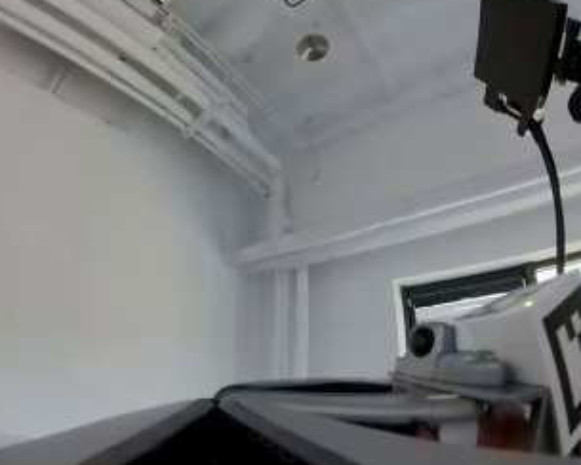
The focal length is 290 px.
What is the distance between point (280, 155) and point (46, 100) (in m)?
2.06

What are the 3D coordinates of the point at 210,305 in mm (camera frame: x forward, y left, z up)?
(2113, 601, -572)

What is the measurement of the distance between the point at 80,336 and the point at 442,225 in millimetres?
2340

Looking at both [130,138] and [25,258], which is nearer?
[25,258]

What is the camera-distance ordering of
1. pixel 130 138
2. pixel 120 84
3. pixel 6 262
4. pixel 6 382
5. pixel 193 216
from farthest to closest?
pixel 193 216 > pixel 130 138 > pixel 120 84 > pixel 6 262 > pixel 6 382

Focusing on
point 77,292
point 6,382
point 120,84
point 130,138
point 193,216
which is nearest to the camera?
point 6,382

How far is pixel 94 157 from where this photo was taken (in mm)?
1542

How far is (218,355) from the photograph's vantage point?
6.736ft

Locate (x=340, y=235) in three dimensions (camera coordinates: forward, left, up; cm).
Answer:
(200.4, -33.6, -1.8)

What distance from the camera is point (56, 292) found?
1.15 meters

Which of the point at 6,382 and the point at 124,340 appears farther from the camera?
the point at 124,340

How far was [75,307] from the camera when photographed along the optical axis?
1.23 metres

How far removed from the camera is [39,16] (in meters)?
0.99

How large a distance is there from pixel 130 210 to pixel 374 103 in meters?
2.31

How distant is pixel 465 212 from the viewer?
1.84 meters

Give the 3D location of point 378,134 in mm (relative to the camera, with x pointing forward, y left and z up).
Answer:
(2551, -789, 854)

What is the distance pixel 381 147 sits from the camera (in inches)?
98.04

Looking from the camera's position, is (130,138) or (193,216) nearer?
(130,138)

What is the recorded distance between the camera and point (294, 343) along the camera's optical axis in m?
2.15

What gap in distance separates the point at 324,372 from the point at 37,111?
2.67m

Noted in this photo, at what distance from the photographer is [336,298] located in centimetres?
227.6

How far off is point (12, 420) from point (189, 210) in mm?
1832

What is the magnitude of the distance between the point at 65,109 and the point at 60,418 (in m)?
1.89
